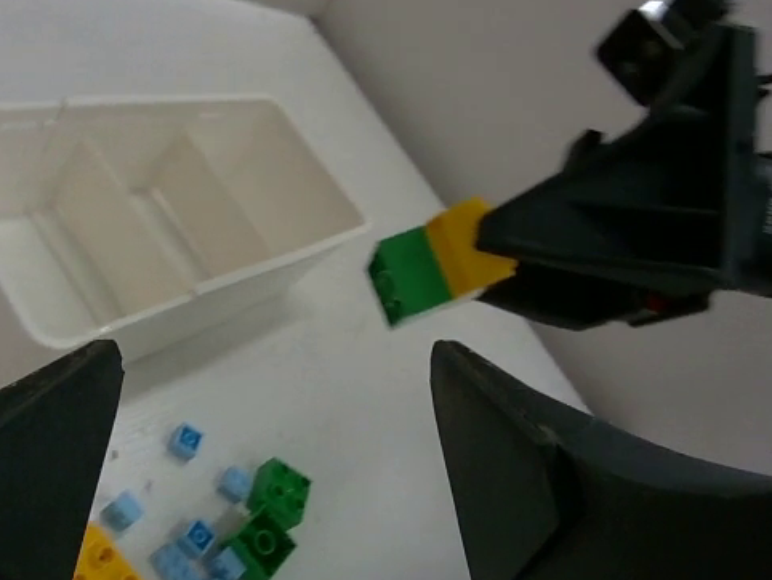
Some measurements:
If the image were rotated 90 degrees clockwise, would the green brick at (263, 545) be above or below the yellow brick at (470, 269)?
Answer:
Above.
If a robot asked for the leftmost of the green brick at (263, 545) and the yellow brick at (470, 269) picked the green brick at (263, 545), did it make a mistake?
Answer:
No.
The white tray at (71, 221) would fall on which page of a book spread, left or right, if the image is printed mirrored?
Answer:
Right.
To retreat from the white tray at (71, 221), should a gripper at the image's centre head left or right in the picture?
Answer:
Right.
